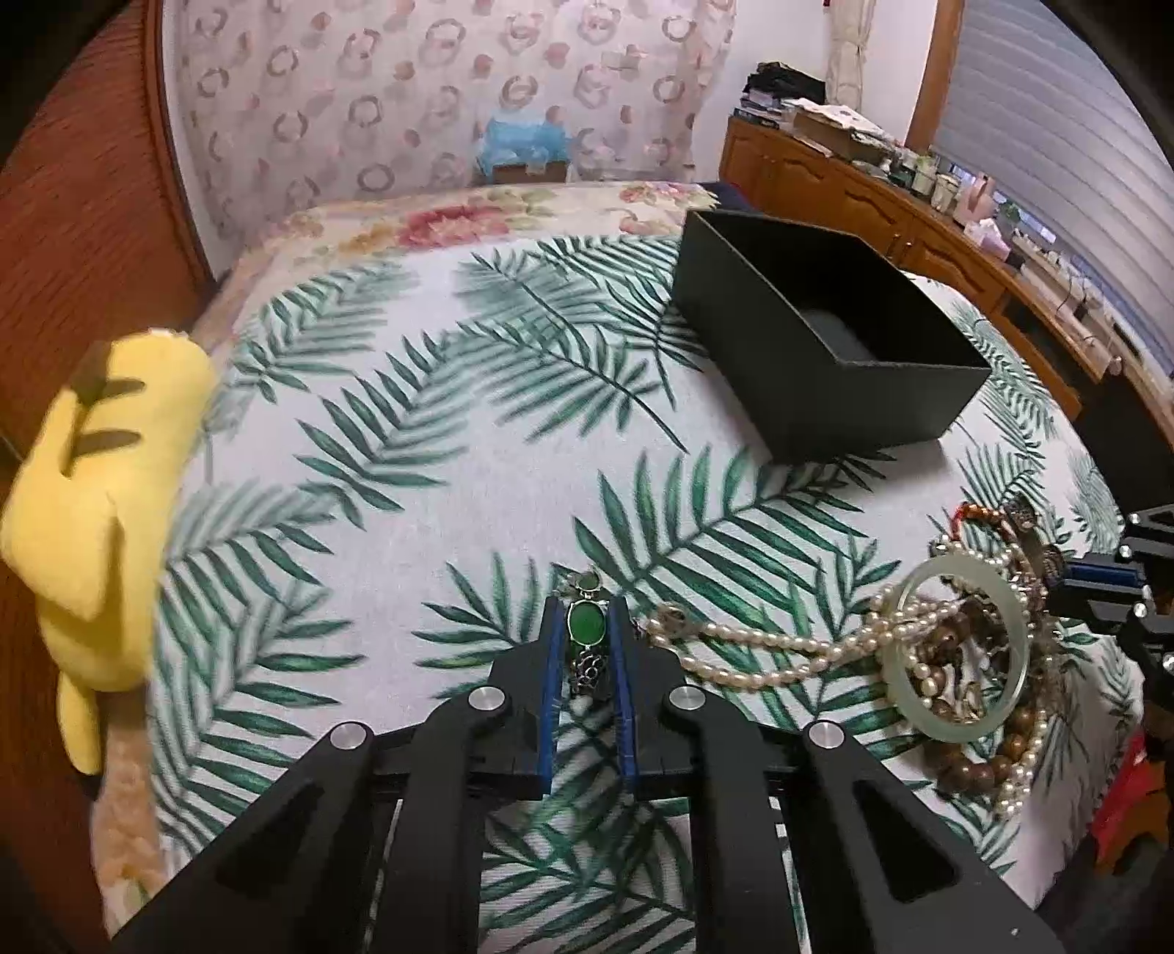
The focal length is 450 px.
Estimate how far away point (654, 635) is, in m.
0.13
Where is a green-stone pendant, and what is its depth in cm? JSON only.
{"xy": [585, 617], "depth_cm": 11.7}
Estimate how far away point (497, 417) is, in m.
0.18
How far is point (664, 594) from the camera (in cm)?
14.1
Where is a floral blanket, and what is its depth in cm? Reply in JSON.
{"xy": [430, 432], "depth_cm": 17.1}
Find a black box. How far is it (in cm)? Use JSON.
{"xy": [805, 336], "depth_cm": 13.8}
